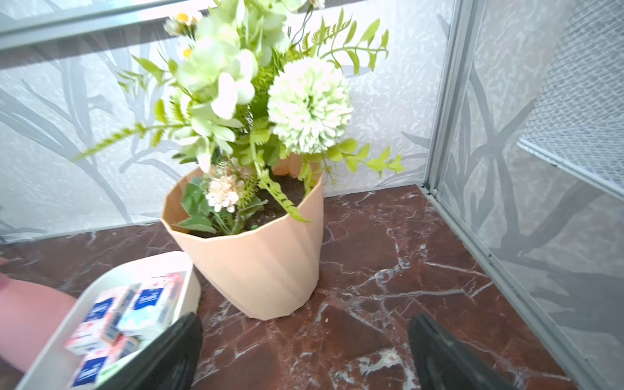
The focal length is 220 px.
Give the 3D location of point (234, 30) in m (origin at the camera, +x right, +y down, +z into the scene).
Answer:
(-0.047, -0.104, 0.148)

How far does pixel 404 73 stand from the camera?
17.49 inches

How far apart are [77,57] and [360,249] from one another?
2.046 ft

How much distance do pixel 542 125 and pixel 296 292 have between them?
35.3 cm

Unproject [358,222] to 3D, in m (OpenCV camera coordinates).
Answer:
(0.113, 0.051, 0.454)

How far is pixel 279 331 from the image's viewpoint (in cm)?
31.1

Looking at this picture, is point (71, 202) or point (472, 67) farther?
point (71, 202)

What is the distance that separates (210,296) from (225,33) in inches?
14.28

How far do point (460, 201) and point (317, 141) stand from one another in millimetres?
466

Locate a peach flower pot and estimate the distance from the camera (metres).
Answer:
[264,264], 0.229 metres

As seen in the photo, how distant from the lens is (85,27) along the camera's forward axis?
368 mm

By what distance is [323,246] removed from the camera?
0.419m

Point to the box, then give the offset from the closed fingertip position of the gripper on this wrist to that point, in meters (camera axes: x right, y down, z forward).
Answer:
[142, 264], offset (-0.273, 0.056, 0.272)

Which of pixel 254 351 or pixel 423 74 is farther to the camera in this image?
pixel 423 74

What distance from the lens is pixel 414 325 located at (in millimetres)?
95

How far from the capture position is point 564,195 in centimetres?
28.3

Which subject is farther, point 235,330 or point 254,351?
point 235,330

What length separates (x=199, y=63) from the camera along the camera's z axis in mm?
141

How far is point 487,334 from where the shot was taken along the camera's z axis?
270 millimetres
